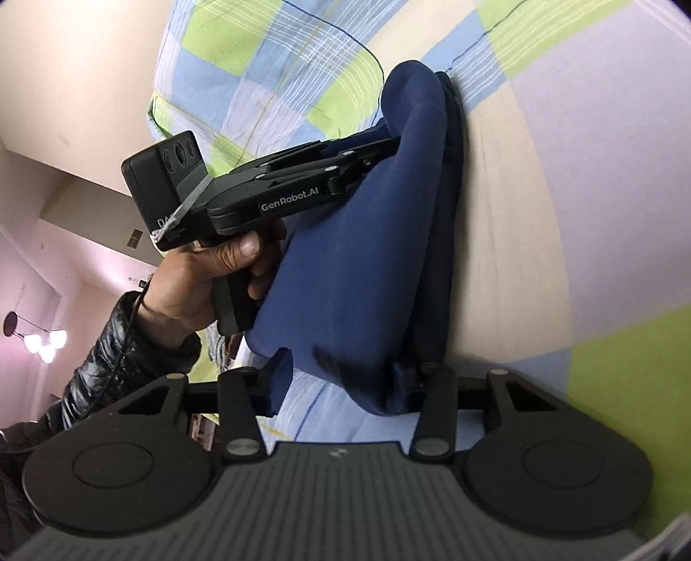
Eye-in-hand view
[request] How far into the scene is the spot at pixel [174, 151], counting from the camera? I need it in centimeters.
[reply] 18.3 cm
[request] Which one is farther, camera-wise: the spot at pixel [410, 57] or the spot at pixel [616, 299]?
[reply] the spot at pixel [410, 57]
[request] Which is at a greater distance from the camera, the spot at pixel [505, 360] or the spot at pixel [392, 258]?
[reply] the spot at pixel [392, 258]
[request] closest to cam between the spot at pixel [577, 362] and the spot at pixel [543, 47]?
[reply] the spot at pixel [577, 362]
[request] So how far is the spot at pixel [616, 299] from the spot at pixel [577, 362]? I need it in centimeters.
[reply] 2.3 cm
